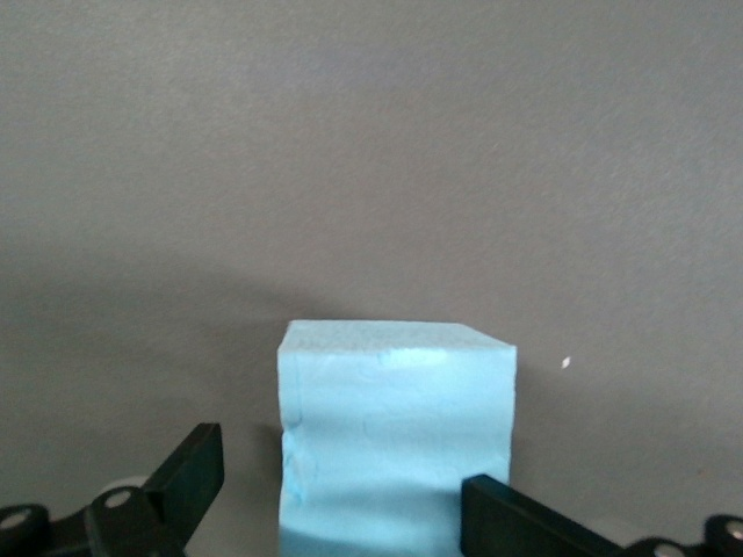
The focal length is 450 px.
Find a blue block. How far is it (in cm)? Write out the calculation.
Pixel: (398, 406)
Opposite edges: (283, 438), (510, 438)
Size in pixels = 510 - 283 = 227 px
Real size ≈ 6.1 cm
Depth = focal length * real size / size in pixels = 450 * 6.1 / 227 = 12.1 cm
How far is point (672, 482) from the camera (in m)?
0.166
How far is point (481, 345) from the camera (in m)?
0.126
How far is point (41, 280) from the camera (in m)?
0.169
